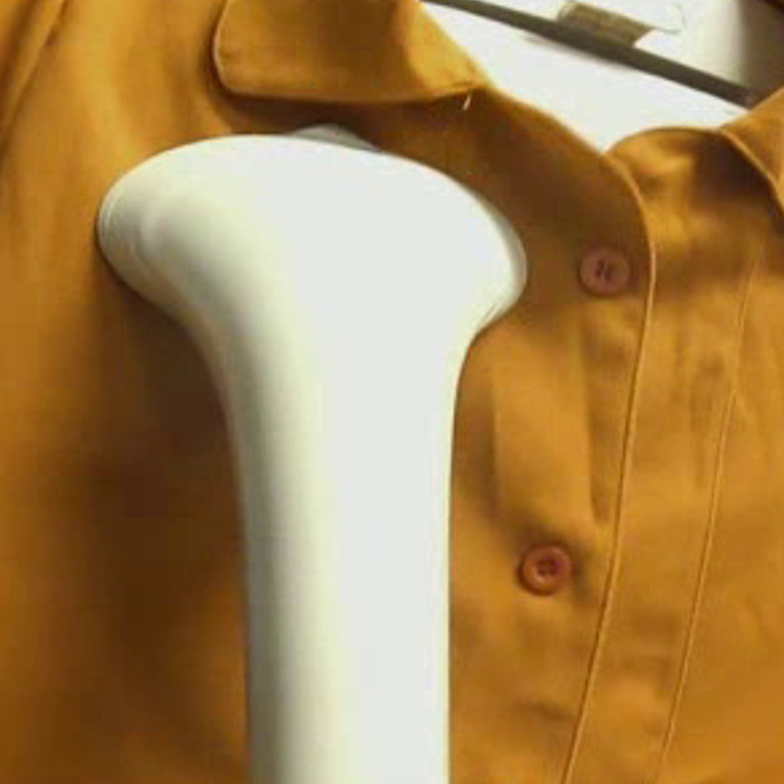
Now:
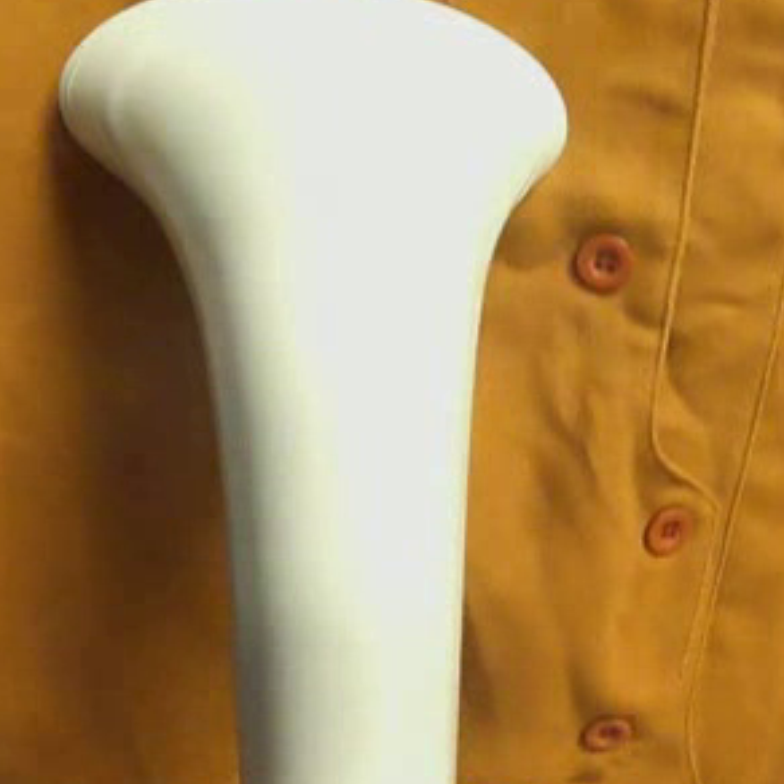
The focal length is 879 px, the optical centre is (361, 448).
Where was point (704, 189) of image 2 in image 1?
[582, 761]
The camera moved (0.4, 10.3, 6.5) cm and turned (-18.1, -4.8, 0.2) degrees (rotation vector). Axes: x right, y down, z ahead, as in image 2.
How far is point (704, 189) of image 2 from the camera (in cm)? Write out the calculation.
In image 1: (582, 761)
Lens distortion: too large to triangulate
Depth by eye ≈ 19.9 cm
